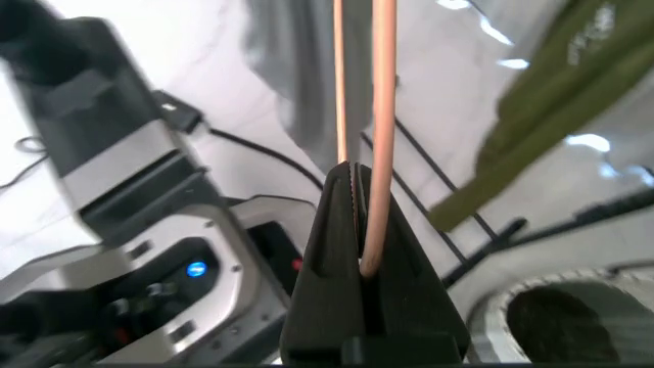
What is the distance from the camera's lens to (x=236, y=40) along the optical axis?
1375 mm

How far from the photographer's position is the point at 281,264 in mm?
833

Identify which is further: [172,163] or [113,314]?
[172,163]

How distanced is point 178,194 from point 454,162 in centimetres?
105.4

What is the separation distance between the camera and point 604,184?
47.22 inches

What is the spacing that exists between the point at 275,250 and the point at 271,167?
0.43 m

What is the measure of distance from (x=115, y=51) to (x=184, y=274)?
0.32 metres

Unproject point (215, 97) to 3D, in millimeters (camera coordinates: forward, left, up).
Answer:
(1275, 423, 335)

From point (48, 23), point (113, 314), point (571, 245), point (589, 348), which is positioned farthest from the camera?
point (571, 245)

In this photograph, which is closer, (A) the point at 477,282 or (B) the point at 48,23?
(B) the point at 48,23

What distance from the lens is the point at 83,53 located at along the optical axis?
428 millimetres

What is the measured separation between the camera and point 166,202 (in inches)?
15.85

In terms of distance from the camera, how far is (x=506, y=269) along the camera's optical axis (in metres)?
1.09

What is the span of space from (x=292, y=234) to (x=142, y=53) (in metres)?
1.03

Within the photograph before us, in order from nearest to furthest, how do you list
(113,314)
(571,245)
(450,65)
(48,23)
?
(113,314) → (48,23) → (571,245) → (450,65)

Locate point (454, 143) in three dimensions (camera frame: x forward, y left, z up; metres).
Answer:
(1.251, -0.490, 0.154)

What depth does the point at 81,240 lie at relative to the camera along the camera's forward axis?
1.04m

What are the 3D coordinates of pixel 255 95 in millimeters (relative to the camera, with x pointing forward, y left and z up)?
(1296, 269, 348)

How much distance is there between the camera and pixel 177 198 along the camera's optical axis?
15.87 inches

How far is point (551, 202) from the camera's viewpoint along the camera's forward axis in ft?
3.86

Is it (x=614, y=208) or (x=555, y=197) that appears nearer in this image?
(x=614, y=208)

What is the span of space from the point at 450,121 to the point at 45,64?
1.22m

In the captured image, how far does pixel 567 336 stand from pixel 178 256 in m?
1.15
